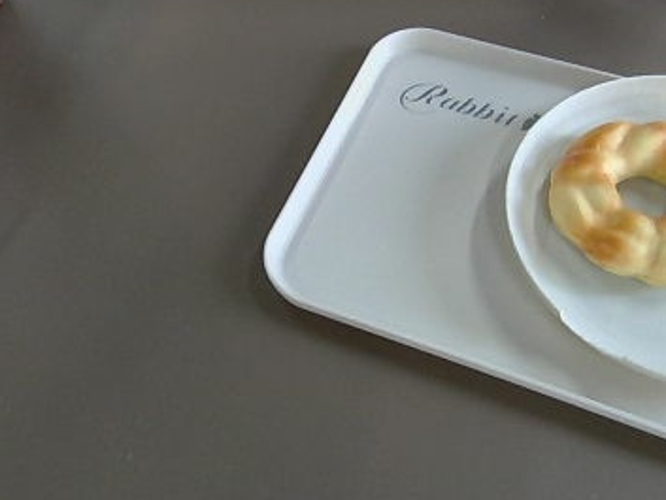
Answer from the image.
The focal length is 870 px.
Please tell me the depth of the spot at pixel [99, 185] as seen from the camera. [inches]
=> 20.7 inches
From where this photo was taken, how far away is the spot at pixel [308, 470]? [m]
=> 0.426 meters
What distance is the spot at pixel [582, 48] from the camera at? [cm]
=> 57.4 centimeters
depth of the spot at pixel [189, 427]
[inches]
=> 17.3 inches
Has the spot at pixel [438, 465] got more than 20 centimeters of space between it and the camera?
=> Yes
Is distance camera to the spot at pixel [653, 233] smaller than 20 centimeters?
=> No
